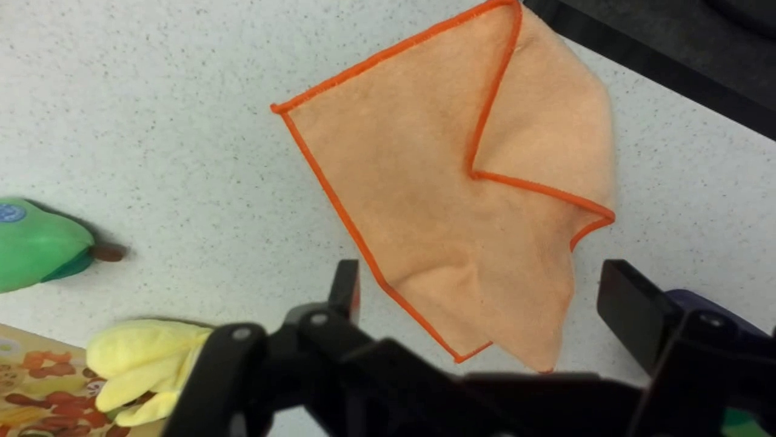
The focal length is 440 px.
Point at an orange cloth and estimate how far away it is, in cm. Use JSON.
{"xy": [453, 134], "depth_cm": 29.7}
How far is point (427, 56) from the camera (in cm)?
27.8
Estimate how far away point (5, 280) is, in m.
0.286
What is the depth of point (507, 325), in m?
0.329
